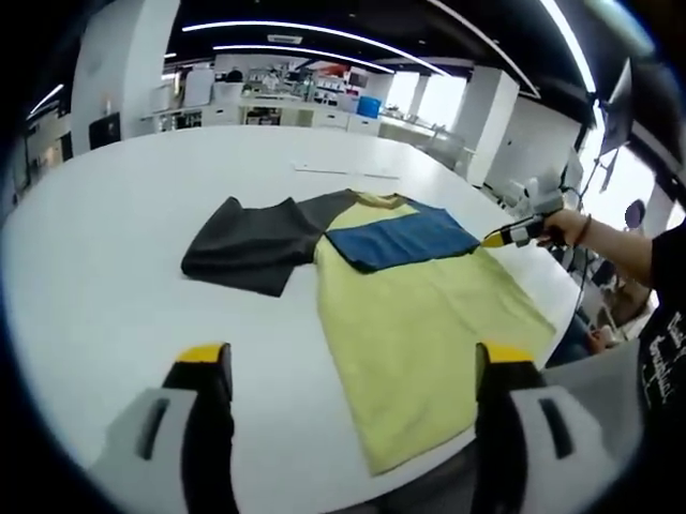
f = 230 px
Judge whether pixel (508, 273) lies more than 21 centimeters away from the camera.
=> Yep
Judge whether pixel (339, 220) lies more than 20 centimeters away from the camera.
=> Yep
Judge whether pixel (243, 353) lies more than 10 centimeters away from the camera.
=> Yep
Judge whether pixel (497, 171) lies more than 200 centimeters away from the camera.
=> Yep
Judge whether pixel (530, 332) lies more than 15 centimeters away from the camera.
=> Yep
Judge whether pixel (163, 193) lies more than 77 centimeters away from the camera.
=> Nope
